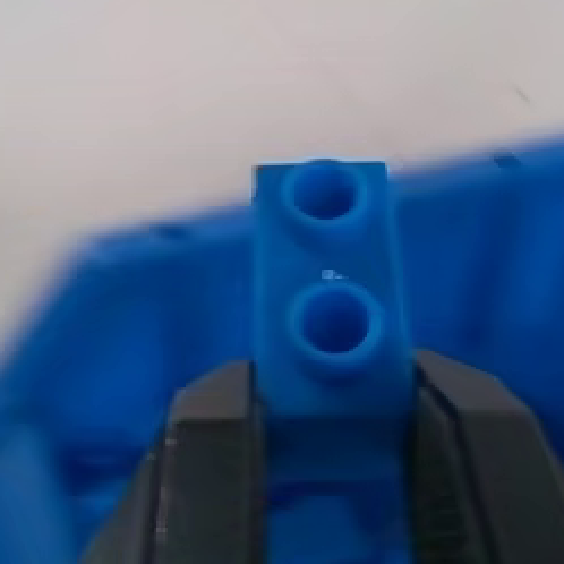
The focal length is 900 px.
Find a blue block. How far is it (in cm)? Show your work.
Pixel: (331, 338)
Edges: (319, 161), (341, 482)
Span in pixels = sqrt((341 - 319)^2 + (482 - 161)^2) = 322 px
Physical span: about 3.6 cm
Depth = focal length * physical span / span in pixels = 900 * 3.6 / 322 = 10.1 cm
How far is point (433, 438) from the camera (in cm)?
7.8
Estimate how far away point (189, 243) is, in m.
0.187
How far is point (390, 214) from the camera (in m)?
0.100
